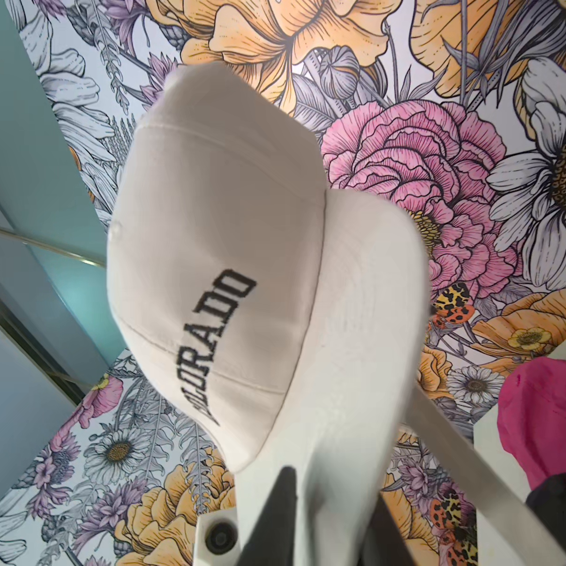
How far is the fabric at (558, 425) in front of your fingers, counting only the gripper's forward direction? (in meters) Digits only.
0.231
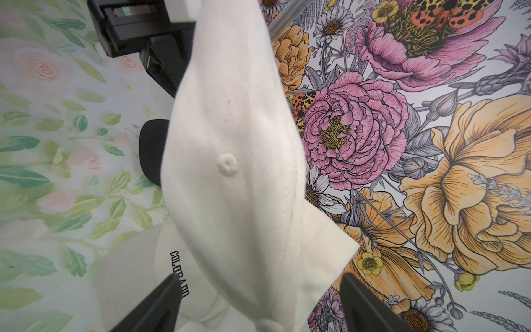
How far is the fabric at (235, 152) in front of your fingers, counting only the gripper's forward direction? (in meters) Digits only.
0.025
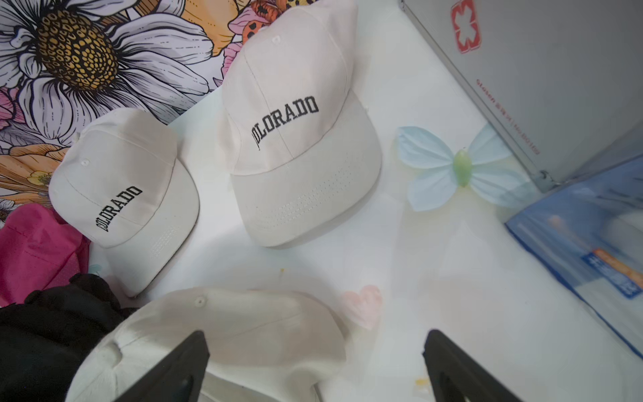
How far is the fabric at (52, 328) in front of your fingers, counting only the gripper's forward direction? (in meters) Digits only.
0.082
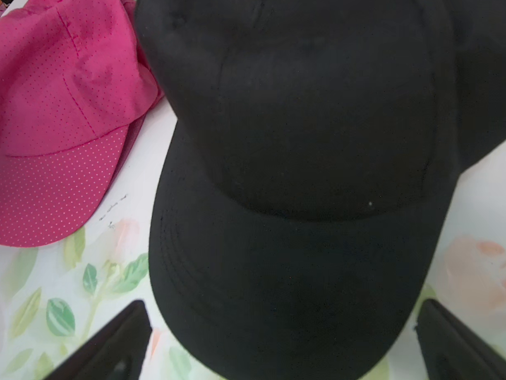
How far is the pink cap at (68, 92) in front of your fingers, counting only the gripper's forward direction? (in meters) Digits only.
0.148
